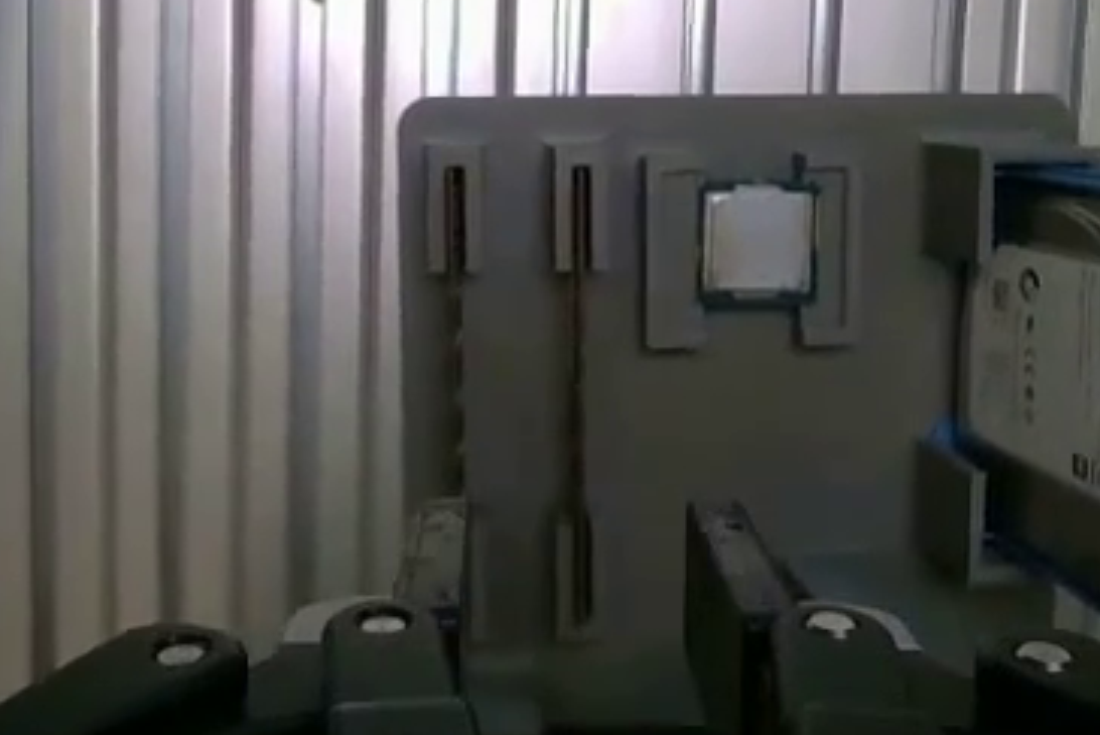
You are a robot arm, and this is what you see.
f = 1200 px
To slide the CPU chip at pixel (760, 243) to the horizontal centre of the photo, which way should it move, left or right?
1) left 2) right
1) left
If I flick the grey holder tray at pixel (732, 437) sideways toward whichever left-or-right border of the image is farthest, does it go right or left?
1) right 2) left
2) left
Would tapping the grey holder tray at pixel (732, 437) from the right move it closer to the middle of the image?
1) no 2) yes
2) yes
